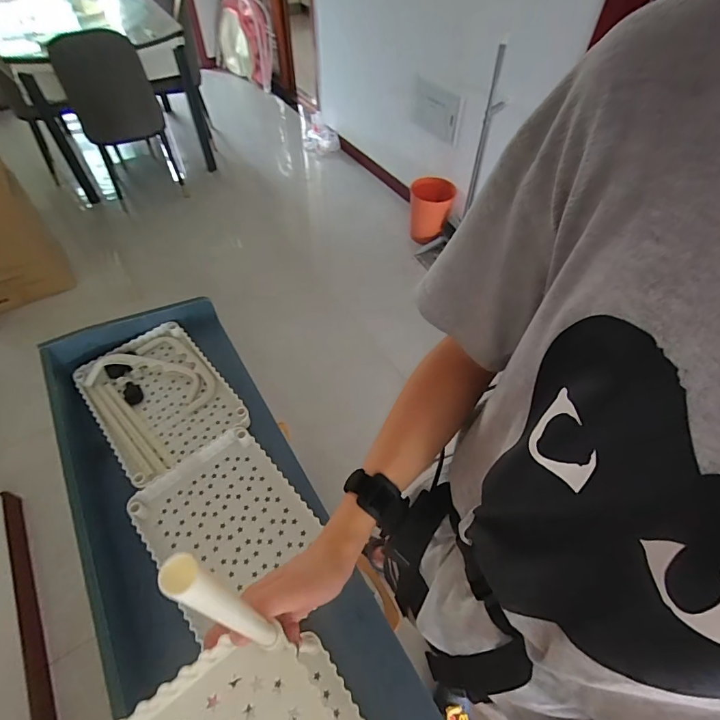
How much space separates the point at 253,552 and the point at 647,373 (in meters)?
0.561

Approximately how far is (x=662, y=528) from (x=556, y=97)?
0.260 meters

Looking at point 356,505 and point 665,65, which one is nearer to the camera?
point 665,65

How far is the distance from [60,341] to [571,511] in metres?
0.830

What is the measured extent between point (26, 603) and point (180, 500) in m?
1.211

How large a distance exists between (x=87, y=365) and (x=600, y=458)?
0.821 m

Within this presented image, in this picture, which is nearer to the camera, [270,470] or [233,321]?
[270,470]

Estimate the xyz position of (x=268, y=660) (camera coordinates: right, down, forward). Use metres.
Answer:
(-0.071, 0.233, 0.324)

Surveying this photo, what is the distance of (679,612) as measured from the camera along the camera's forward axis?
0.744ft

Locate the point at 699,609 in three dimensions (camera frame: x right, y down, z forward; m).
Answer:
(0.176, 0.130, 0.217)

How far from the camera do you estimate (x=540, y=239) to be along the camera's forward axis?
28.7 cm

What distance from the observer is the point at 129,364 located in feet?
2.530

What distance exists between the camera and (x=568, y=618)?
0.951 ft

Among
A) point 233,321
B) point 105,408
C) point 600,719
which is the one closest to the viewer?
point 600,719

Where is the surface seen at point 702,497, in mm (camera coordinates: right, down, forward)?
(175, 70, 214)

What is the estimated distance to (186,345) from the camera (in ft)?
2.646

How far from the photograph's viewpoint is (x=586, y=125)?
0.227 metres

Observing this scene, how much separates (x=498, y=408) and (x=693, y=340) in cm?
18.0

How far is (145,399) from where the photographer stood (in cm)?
75.4

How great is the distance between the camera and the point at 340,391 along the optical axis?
183.4 cm

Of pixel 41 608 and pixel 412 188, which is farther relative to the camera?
pixel 412 188

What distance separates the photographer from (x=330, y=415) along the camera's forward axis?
1763 mm

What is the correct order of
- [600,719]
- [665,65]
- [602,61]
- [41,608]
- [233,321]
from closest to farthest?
[665,65] → [602,61] → [600,719] → [41,608] → [233,321]
